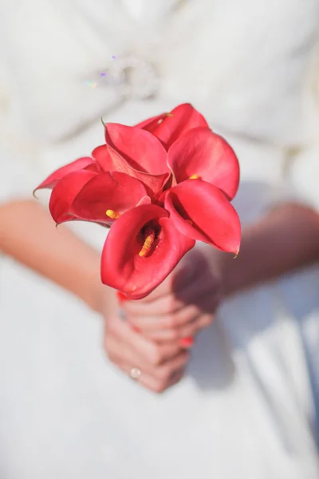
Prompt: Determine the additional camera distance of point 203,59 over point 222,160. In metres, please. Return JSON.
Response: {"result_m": 0.254}

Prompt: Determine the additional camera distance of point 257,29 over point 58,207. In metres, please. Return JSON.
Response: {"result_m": 0.255}

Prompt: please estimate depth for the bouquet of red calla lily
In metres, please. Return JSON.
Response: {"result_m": 0.597}

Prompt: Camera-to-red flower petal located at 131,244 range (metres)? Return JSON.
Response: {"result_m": 0.581}

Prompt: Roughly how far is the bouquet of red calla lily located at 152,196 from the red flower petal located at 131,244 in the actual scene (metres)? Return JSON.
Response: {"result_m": 0.045}

